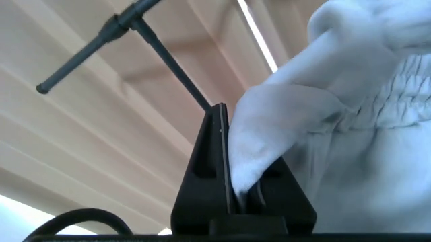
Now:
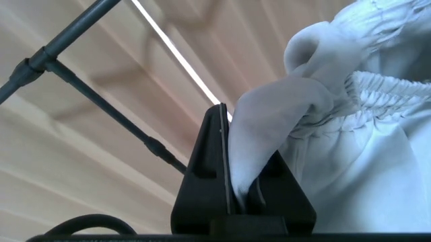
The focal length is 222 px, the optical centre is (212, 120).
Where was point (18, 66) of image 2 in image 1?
[107, 22]
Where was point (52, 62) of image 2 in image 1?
[137, 21]
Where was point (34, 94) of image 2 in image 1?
[110, 54]
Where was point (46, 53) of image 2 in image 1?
[134, 10]
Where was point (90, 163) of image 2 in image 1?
[147, 128]
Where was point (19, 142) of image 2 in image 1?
[92, 99]
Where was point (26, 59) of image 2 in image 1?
[115, 15]
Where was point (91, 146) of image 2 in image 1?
[152, 112]
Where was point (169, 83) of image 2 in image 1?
[237, 57]
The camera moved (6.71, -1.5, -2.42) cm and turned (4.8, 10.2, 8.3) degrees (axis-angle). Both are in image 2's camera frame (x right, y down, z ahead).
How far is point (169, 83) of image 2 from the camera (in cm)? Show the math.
In image 1: (237, 57)
Lens distortion: small
With the camera's turn undone = (237, 57) rotated by (-4.8, -10.2, -8.3) degrees = (190, 77)
Shift in x = 190 - 169 = 21 px
Pixels from centre = 190 - 212 = -22 px
Depth = (focal length * move right - pixels from centre * move ahead) / shift = (222 * 6.71 - (-22) * (-2.42)) / 21 = (1489.62 - 53.24) / 21 = 1436.38 / 21 = 68.4 cm
